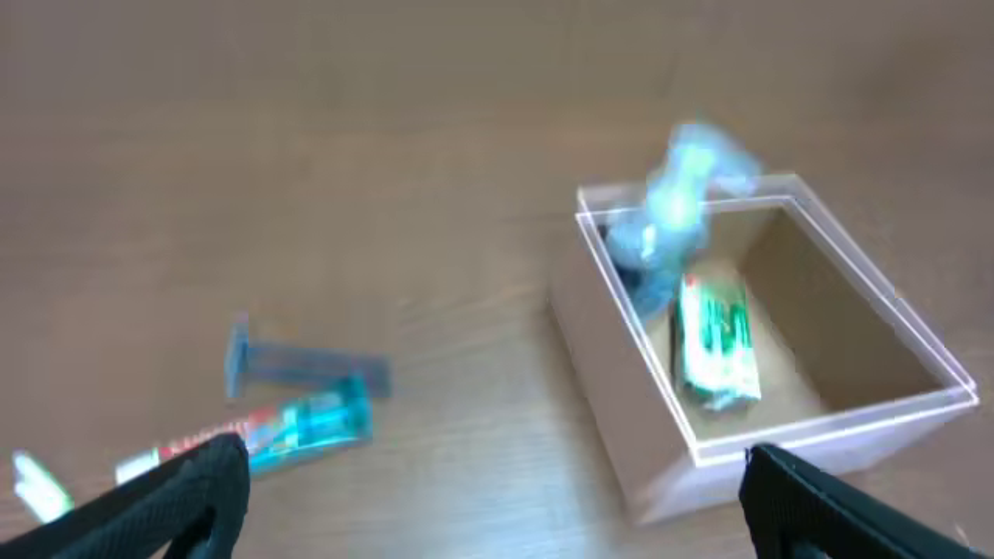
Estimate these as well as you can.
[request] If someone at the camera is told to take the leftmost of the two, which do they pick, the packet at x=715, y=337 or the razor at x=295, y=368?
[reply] The razor.
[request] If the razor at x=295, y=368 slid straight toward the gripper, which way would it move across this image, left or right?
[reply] Right.
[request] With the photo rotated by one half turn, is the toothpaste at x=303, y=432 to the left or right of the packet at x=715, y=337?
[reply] Right.
